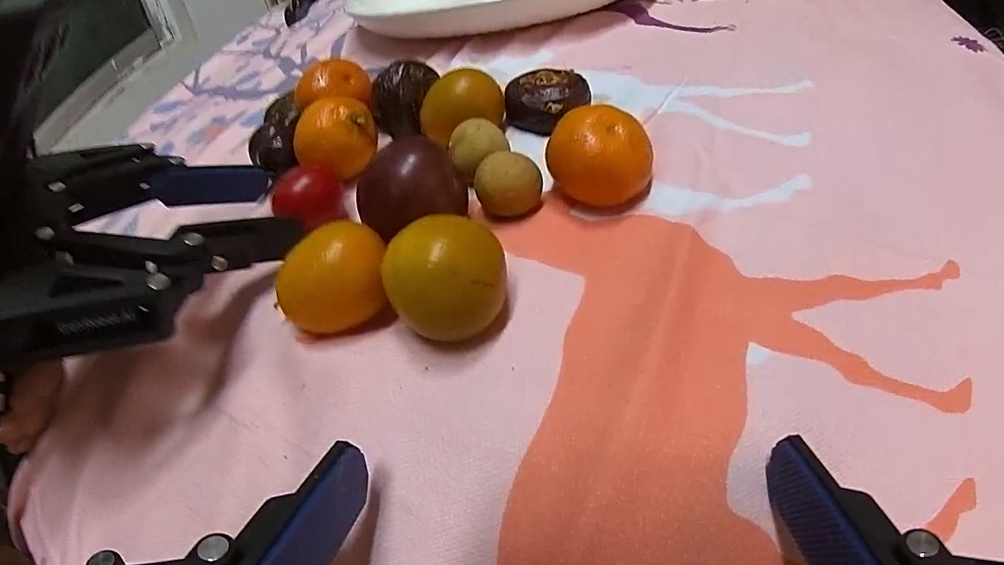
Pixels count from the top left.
If an outpainting tool extended the scene outward past the brown fruit at column 412, row 181, away from the orange at column 600, row 156, which border would grow, right or left?
Answer: Left.
A speaker who always confuses left and right asks for 'the right one' of the orange at column 600, row 156 and the brown fruit at column 412, row 181 in this picture. Which do they actually want, the orange at column 600, row 156 or the brown fruit at column 412, row 181?
Answer: The brown fruit.
